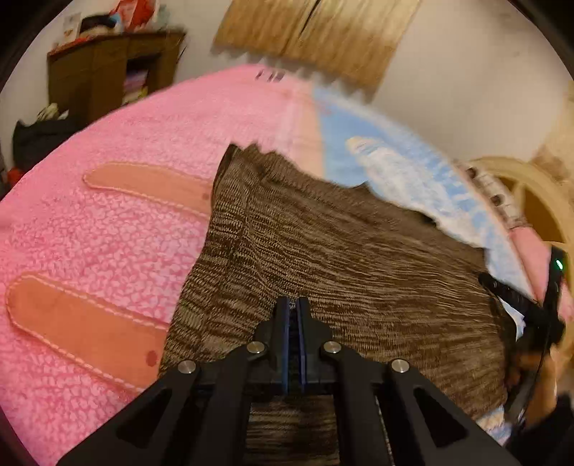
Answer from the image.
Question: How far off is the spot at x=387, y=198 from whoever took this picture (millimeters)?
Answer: Approximately 266 mm.

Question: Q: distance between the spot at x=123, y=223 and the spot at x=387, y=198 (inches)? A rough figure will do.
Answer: Roughly 11 in.

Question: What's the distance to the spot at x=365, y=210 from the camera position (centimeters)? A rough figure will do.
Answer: It's about 20 cm away.

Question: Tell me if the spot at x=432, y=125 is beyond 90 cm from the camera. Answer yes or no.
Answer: yes

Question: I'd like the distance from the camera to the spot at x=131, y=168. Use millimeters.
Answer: 140 mm or so.

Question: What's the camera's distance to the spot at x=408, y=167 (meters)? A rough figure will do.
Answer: The spot at x=408, y=167 sits about 0.42 m away.

